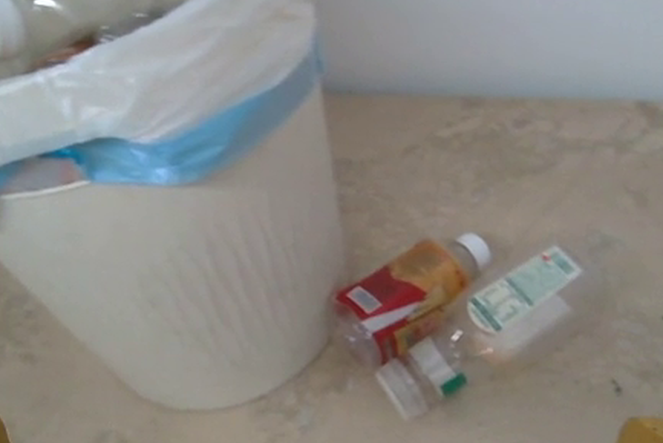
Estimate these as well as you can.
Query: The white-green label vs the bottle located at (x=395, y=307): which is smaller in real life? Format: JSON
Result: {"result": "white-green label"}
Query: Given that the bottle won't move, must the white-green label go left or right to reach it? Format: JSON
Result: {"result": "left"}
